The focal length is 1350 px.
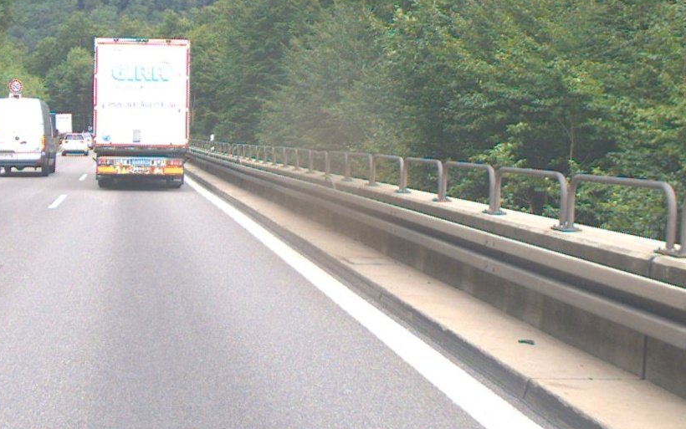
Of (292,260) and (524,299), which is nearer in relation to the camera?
(524,299)

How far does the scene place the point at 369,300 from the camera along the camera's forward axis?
1277 centimetres

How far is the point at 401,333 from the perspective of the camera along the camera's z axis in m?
10.8

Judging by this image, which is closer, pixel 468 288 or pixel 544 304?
pixel 544 304

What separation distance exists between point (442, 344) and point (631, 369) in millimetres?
1925

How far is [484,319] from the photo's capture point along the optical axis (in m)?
10.6

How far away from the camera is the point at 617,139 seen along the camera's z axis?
82.4ft

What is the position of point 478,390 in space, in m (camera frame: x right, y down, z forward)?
(0.82, 1.02, 8.51)

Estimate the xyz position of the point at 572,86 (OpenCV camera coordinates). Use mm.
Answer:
(4308, -2325, 26180)

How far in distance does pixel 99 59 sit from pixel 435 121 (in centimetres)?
874

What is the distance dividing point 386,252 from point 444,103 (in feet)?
62.3

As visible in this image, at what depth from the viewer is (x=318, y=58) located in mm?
61912

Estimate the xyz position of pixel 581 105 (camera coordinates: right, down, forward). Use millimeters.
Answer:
(4526, -2001, 26598)

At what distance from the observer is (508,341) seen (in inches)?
377

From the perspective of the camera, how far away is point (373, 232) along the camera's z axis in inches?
685

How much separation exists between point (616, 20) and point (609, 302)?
66.1ft

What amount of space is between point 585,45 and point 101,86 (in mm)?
12302

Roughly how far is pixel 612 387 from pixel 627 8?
1932 cm

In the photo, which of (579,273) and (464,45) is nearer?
(579,273)

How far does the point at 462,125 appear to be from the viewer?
102 ft

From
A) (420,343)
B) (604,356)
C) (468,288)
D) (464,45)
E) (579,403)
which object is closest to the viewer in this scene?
(579,403)

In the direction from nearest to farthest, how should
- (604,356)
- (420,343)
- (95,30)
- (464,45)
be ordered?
1. (604,356)
2. (420,343)
3. (464,45)
4. (95,30)

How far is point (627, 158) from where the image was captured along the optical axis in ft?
81.0
